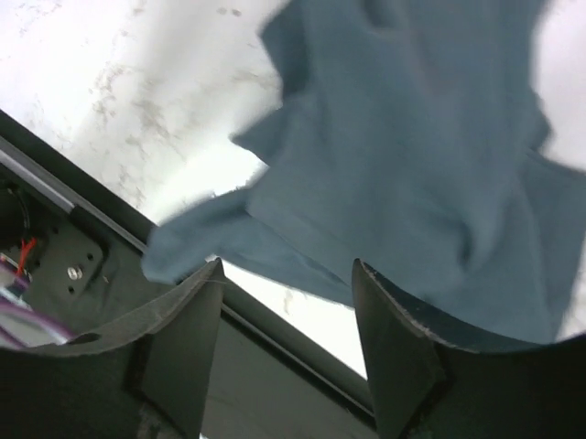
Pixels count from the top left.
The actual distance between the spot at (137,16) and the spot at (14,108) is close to 14.4 cm.
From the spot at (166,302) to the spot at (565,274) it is 29.4 cm.
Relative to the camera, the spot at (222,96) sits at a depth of 28.7 cm.
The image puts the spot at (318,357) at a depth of 31.5 cm.
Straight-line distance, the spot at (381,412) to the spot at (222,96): 25.4 cm.
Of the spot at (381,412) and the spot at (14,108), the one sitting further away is the spot at (14,108).
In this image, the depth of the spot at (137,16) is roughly 28.6 cm.
